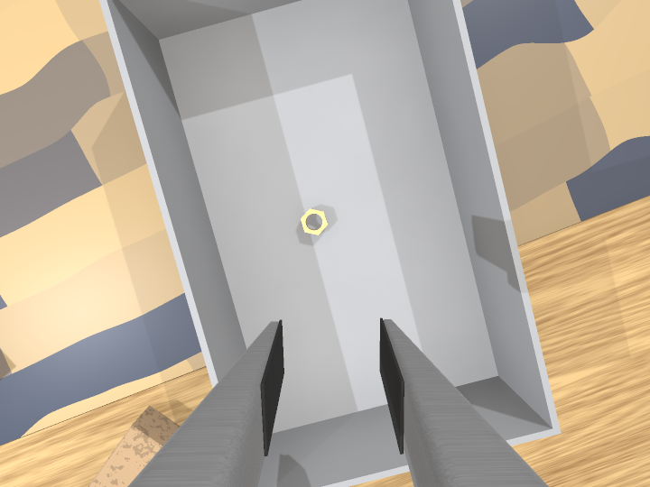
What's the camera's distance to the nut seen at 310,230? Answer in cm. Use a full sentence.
The camera sees the nut seen at 310,230 at a depth of 23.8 cm.
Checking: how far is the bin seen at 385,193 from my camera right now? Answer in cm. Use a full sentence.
Measured from the camera, the bin seen at 385,193 is 24.4 cm away.
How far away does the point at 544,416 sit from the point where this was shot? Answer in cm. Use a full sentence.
In this image, the depth of the point at 544,416 is roughly 19.6 cm.
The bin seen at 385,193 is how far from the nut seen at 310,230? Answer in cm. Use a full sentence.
Going straight from the nut seen at 310,230 to the bin seen at 385,193 covers 4.6 cm.
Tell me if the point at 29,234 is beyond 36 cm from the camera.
No.
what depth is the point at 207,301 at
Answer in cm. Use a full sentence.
The depth of the point at 207,301 is 20.3 cm.
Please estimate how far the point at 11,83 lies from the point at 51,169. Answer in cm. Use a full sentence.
The real-world distance between the point at 11,83 and the point at 51,169 is approximately 5.1 cm.
